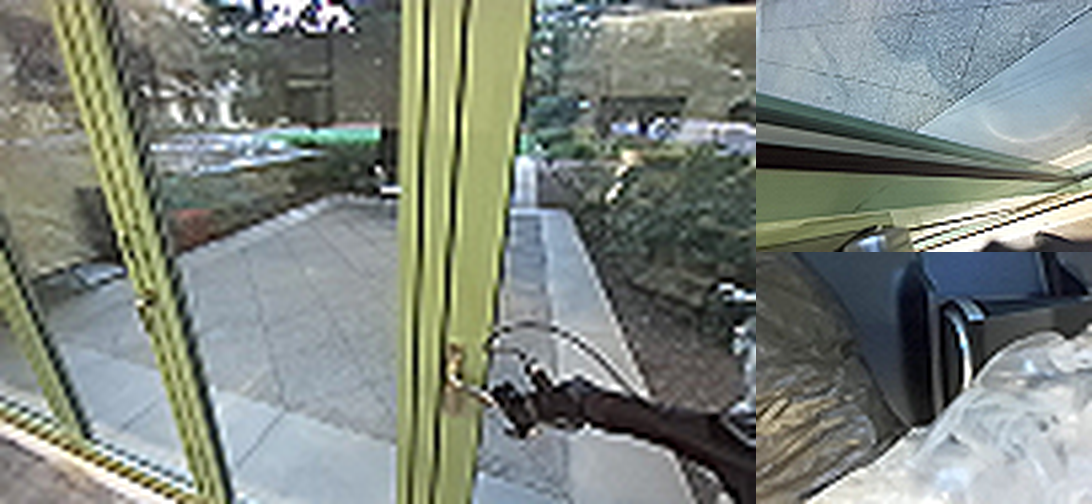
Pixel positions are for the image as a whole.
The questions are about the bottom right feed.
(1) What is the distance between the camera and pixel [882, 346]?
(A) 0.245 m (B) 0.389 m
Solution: B
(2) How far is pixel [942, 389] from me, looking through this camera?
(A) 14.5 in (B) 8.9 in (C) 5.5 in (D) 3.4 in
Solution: A
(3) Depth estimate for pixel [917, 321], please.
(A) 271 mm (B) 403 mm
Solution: B
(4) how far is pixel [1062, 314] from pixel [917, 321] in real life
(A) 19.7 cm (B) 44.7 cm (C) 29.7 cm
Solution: A
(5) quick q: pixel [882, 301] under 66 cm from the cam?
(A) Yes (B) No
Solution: A
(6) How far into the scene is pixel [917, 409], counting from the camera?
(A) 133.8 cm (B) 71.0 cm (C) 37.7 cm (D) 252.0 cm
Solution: C
